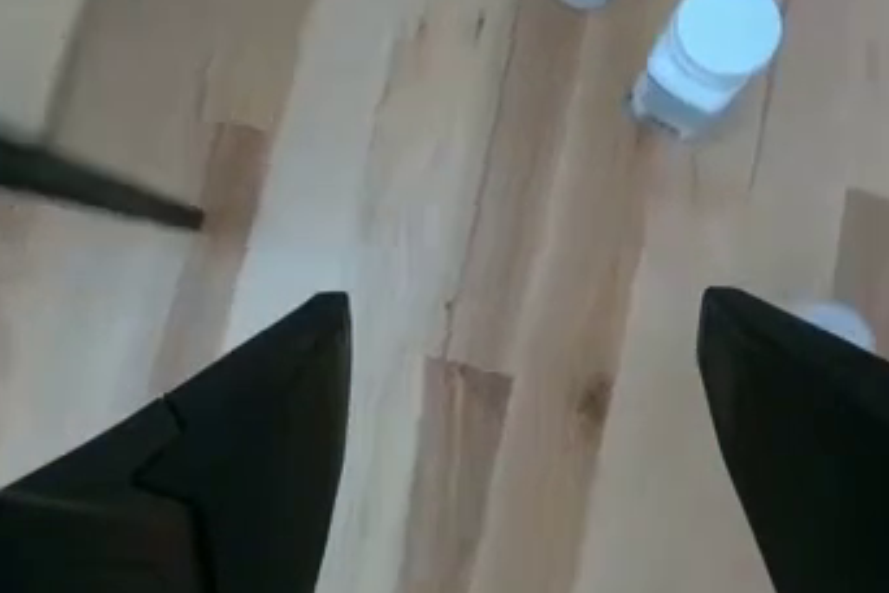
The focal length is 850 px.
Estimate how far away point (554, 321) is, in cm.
38.1
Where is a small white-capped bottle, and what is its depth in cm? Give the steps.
Pixel: (718, 42)
Opposite edges: (665, 32), (746, 80)
Apparent span = √((746 - 665)² + (80 - 32)²) = 94 px
Physical span ≈ 3.5 cm
Depth = focal length × physical span / apparent span = 850 × 3.5 / 94 = 31.6 cm
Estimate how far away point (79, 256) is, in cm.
39.2
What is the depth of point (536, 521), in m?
0.37
